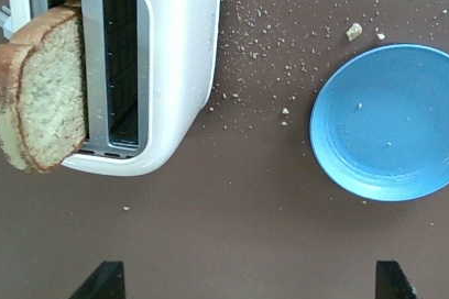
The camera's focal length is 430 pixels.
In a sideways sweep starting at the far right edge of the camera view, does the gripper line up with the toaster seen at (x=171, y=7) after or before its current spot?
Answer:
after
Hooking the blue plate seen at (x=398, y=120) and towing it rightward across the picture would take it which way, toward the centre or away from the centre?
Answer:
away from the centre
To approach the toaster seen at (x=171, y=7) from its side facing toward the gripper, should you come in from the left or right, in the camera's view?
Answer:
right
